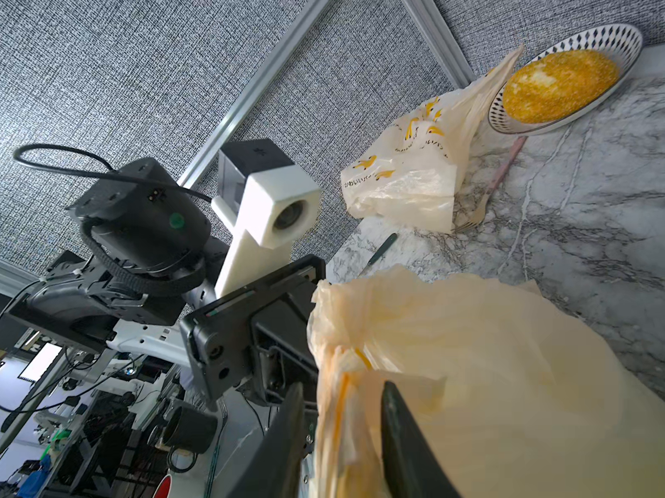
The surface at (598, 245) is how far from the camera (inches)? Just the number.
12.4
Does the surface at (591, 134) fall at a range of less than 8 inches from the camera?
no
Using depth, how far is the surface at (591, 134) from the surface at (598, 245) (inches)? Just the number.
7.2
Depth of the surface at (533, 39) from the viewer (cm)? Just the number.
55.6
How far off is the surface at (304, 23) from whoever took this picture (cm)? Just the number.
61.9
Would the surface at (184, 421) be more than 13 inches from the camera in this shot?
yes
